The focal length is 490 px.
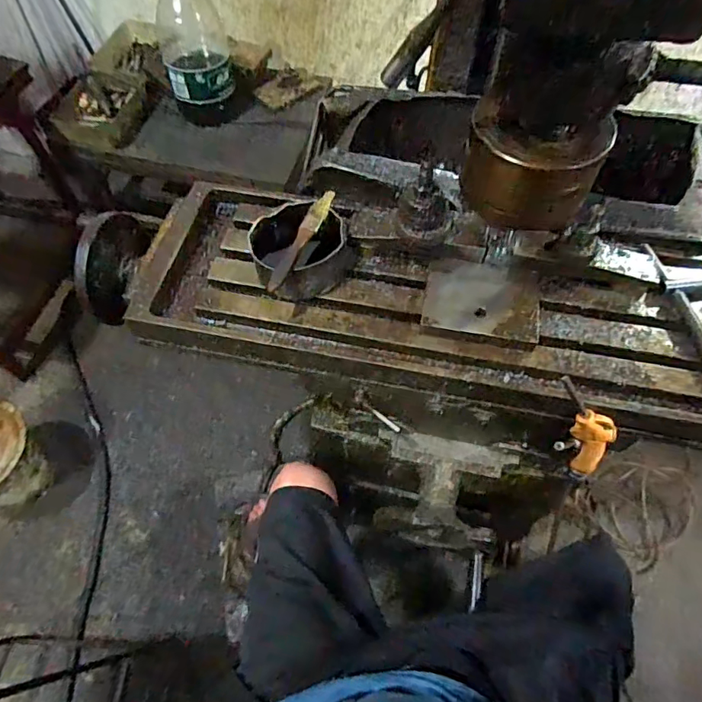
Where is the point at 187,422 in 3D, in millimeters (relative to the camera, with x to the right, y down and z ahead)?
(-494, 219, 1476)

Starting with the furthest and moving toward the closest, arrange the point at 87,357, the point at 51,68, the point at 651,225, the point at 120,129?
the point at 51,68 → the point at 87,357 → the point at 120,129 → the point at 651,225

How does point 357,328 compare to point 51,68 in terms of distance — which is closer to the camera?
point 357,328

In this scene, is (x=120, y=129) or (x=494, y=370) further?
(x=120, y=129)

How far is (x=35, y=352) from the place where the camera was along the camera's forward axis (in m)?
1.554

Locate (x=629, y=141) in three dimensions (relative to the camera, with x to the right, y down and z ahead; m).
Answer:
(0.415, -0.310, 0.750)

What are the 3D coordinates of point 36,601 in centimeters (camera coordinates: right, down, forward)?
(-77.6, 62.2, 119.0)

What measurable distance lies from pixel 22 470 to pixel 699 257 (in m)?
1.418

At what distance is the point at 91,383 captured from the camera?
1.505m

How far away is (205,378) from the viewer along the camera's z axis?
149.3cm

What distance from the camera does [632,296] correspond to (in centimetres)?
58.3

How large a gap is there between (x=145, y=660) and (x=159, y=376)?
2.467ft

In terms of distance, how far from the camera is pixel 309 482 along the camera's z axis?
692 millimetres

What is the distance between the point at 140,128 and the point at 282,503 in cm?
128.7

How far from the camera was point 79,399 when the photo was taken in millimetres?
1585

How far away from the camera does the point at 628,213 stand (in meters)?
0.619

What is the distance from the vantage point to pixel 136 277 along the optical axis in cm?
61.2

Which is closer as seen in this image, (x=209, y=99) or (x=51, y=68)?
(x=209, y=99)

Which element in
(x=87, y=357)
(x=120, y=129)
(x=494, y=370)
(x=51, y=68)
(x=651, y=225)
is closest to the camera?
(x=494, y=370)

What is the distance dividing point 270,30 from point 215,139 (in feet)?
1.338

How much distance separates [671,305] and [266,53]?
4.536ft

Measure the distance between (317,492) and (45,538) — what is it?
39.57 inches

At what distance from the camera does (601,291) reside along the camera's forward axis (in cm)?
57.7
